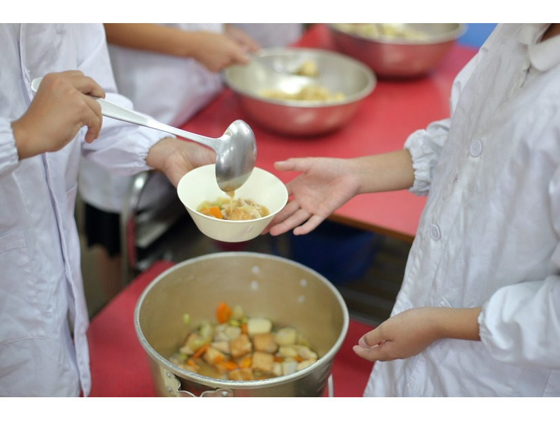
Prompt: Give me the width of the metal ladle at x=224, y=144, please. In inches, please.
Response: 3.2

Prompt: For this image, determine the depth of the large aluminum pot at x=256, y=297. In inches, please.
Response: 47.7

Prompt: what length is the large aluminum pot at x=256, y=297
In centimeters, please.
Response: 28.0

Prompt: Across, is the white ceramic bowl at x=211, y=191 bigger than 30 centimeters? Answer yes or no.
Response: No.

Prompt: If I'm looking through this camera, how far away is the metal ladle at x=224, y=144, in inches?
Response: 41.0

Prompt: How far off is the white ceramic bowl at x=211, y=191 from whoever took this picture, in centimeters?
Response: 110.9

